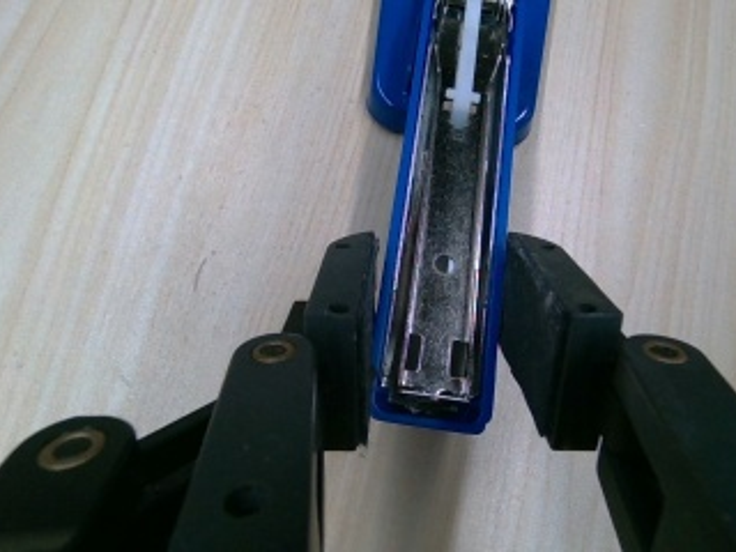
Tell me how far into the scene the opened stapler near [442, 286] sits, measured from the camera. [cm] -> It's roughly 9.6 centimeters from the lens.
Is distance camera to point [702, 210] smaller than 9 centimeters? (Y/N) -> N
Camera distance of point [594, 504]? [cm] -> Somewhere near 12.2 centimeters.
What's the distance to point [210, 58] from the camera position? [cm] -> Its depth is about 15.6 centimeters.
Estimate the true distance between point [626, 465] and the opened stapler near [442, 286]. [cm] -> Approximately 4.3 centimeters.
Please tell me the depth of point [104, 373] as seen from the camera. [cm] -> That's 13.2 centimeters.
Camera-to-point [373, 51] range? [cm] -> 15.7 centimeters, roughly.
